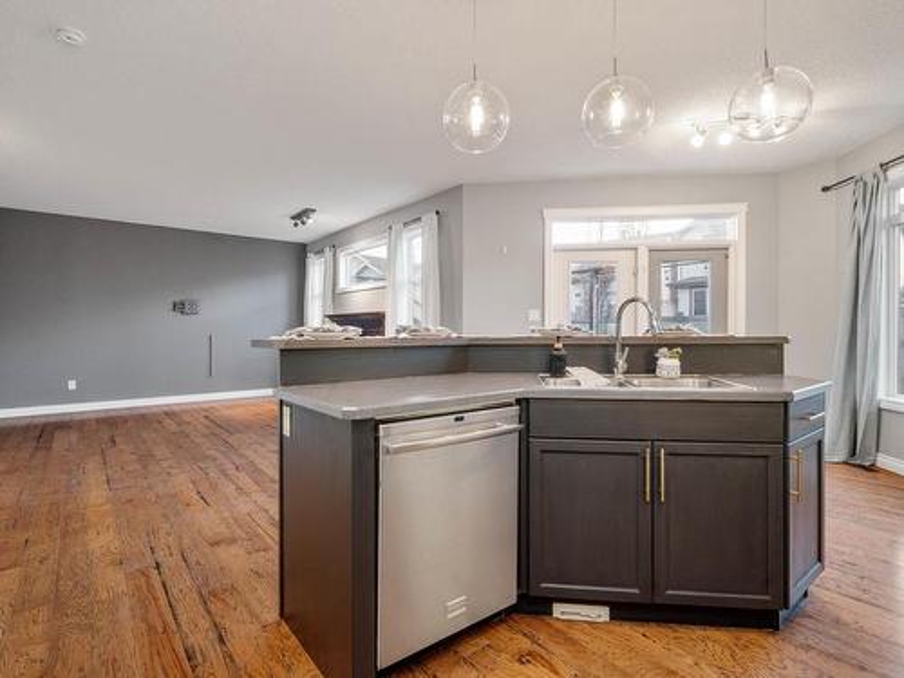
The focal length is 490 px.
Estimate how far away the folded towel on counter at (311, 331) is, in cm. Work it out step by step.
Endpoints: (273, 336), (360, 336)
Real size ≈ 38.0 cm
Apparent size = 360 - 273 = 87 px
Depth = focal length * real size / apparent size = 490 * 38.0 / 87 = 214.0 cm
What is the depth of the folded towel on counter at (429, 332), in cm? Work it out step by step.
Endpoints: (396, 331), (455, 332)
Real size ≈ 30.1 cm
Apparent size = sqrt((455 - 396)^2 + (332 - 331)^2) = 59 px
Depth = focal length * real size / apparent size = 490 * 30.1 / 59 = 250.0 cm
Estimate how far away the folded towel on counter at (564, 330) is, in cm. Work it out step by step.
Endpoints: (530, 332), (591, 332)
Real size ≈ 32.9 cm
Apparent size = 591 - 530 = 61 px
Depth = focal length * real size / apparent size = 490 * 32.9 / 61 = 264.3 cm
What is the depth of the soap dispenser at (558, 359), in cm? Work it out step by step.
Endpoints: (557, 336), (557, 377)
Real size ≈ 19.9 cm
Apparent size = 377 - 336 = 41 px
Depth = focal length * real size / apparent size = 490 * 19.9 / 41 = 237.8 cm
